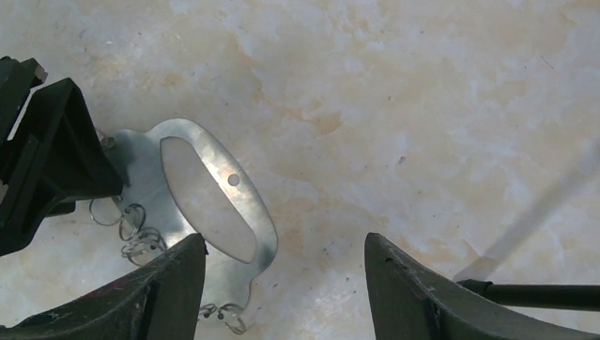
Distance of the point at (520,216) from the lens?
28.6 cm.
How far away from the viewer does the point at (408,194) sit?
28.4 cm.
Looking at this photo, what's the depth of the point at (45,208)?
17.1 cm.
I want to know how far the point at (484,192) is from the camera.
28.6 cm.
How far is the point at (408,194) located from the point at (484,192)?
5.4 cm.
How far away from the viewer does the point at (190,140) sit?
28.2 cm.
